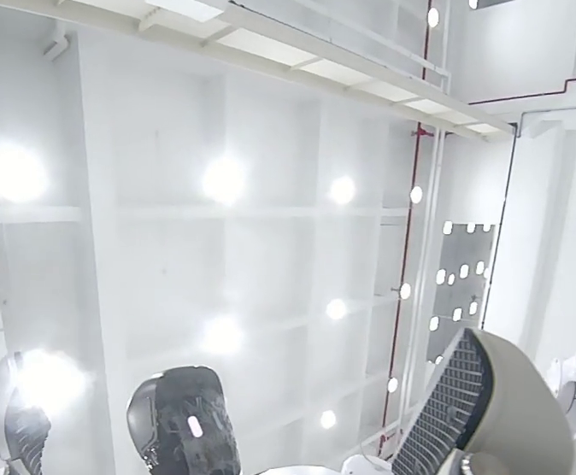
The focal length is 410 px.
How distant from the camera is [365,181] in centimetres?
565.8

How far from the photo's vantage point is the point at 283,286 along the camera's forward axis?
4.767 meters

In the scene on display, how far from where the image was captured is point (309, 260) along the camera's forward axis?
197.92 inches

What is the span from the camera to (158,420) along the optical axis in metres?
0.698

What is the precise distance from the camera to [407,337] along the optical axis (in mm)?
6338

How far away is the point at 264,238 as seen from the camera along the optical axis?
457.4 centimetres

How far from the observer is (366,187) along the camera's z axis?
18.628ft

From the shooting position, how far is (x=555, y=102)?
214.01 inches
